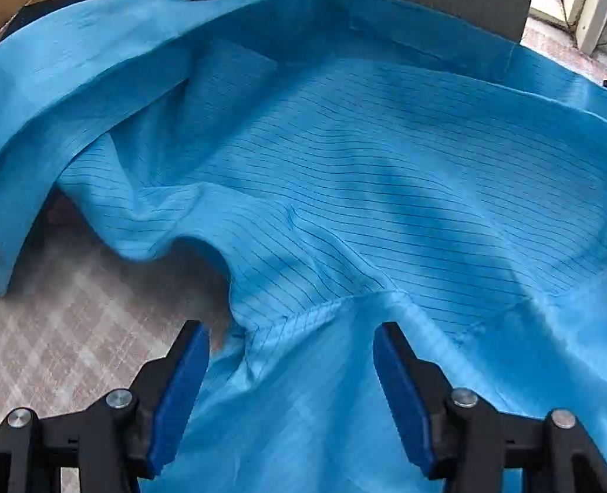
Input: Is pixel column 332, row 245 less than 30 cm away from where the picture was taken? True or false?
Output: True.
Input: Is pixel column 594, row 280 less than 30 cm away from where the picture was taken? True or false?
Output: True.
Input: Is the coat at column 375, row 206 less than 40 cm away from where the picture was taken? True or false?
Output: True.
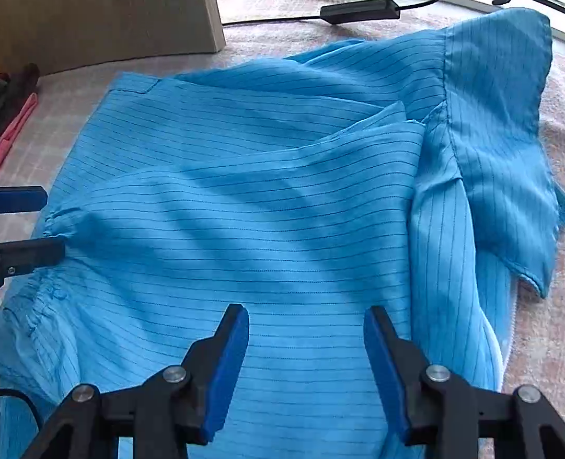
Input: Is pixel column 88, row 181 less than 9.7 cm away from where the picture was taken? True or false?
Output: False.
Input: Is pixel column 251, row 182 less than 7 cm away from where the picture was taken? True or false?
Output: False.
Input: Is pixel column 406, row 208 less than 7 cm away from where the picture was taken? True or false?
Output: False.
